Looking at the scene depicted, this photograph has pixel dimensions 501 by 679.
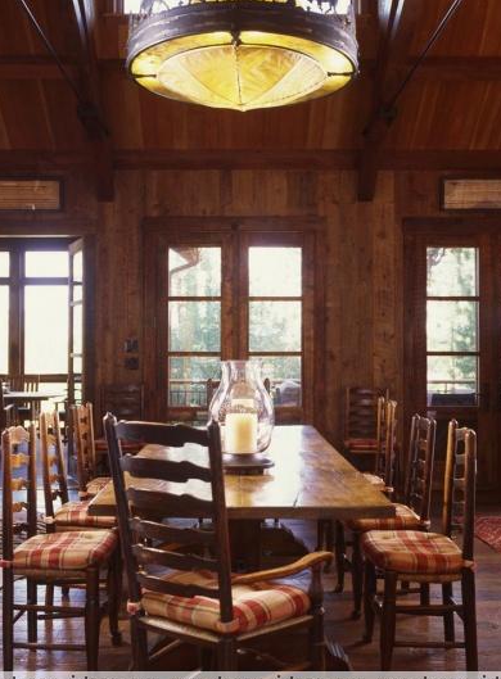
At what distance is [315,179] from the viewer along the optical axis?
267 inches

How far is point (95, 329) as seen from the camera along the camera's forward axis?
6692mm

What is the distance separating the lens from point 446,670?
3.09 m

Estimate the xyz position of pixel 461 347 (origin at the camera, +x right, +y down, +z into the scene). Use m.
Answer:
(1.97, 0.07, 6.90)

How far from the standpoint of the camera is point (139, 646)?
2.37m

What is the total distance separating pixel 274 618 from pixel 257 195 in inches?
195

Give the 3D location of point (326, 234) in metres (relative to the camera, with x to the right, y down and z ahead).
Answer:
(0.71, -0.97, 6.78)

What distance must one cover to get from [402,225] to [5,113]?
3.71m

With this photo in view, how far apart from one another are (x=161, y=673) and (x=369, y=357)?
14.7ft

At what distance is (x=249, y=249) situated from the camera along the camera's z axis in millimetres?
6792

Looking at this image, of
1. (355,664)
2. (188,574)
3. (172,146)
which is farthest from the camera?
(172,146)

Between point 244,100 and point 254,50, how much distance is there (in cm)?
42

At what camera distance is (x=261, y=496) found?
2557 millimetres

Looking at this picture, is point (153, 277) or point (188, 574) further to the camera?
point (153, 277)

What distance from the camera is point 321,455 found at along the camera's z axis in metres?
3.63

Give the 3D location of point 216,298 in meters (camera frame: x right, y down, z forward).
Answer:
(-0.31, -0.38, 6.80)

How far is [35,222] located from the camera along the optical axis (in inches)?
265

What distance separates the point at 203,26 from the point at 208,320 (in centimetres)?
415

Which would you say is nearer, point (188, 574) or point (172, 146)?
point (188, 574)

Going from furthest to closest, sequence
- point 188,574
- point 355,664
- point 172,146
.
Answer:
1. point 172,146
2. point 355,664
3. point 188,574

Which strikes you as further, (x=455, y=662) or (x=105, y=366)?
(x=105, y=366)

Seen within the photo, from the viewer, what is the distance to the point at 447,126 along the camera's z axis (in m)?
6.61

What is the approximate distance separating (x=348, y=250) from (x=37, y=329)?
6373mm
